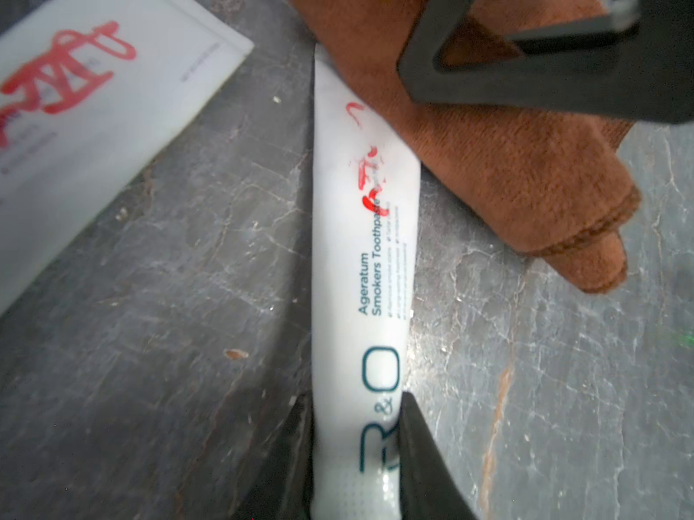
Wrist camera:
Input: Relative to the gripper, how far over to the left or right is the red scribble at pixel (57,60)?
(A) 8.8 cm right
(B) 8.8 cm left
Output: (B) 8.8 cm left
Input: Which way is the brown cloth at pixel (531,167) from the gripper, left or right?
(A) left
(B) right
Output: (B) right
Input: What would it take, sideways and vertically, for the arm to point at the white tube at pixel (366,167)?
(A) 0.5 cm right, then 6.6 cm up
(B) 0.5 cm right, then 6.6 cm down
Output: (A) 0.5 cm right, then 6.6 cm up
Input: remaining fingertip advance to the white tube at pixel (366,167)?
(A) 4.9 cm
(B) 3.0 cm
(C) 8.1 cm
(D) 1.8 cm
Output: (A) 4.9 cm
Input: Seen from my wrist camera, is the red scribble at pixel (57,60) above or below my line, and how far?
(A) 9.7 cm up
(B) 9.7 cm down
Output: (A) 9.7 cm up
